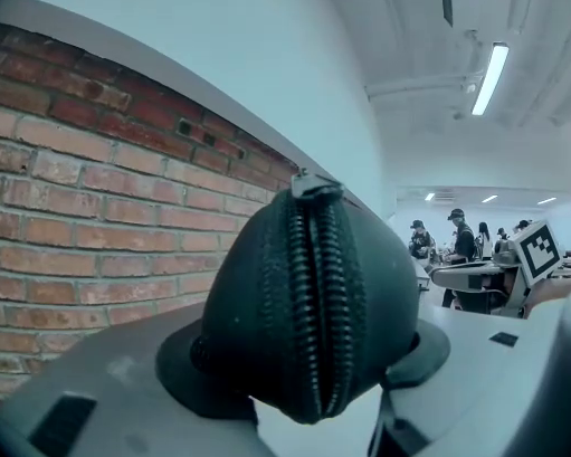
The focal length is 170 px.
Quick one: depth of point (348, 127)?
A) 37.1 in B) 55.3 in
A
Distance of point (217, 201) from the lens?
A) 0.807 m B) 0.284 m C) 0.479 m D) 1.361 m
C
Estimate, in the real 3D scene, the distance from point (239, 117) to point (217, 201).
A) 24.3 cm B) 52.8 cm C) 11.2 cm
A
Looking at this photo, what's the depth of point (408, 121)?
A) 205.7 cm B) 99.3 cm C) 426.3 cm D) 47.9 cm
A
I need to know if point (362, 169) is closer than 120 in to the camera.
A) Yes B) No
A
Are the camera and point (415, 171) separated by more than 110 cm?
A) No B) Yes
B
